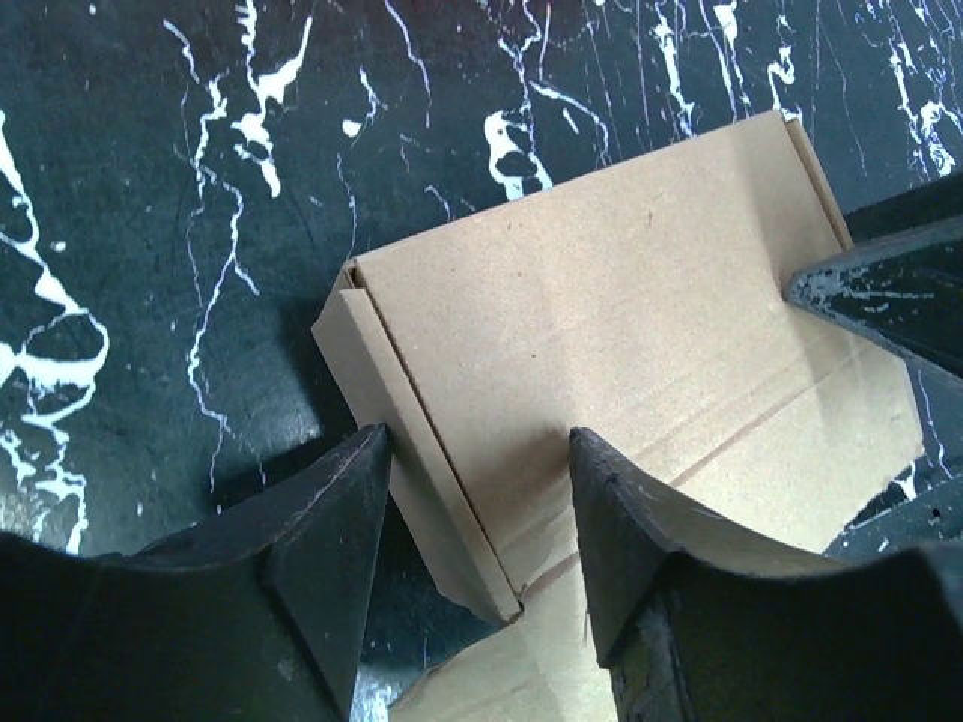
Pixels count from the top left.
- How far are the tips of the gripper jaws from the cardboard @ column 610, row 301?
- About 5.5 centimeters.
